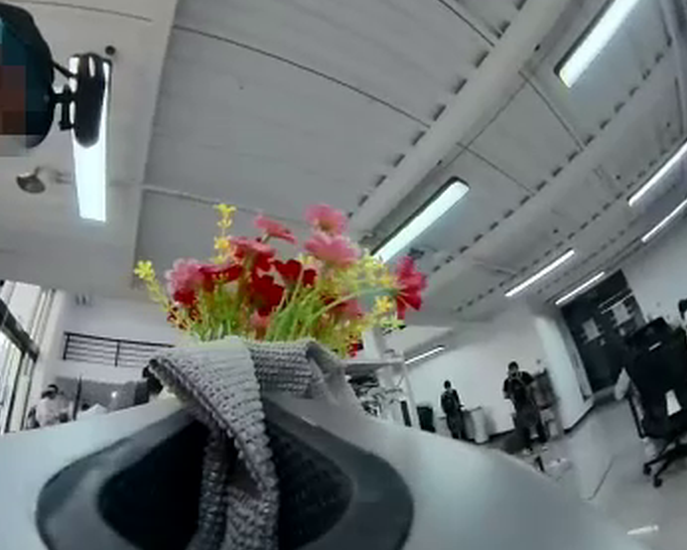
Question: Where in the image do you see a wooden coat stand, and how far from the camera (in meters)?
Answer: I can't tell, because I don't see any wooden coat stand.

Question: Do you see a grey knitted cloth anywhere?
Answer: Yes

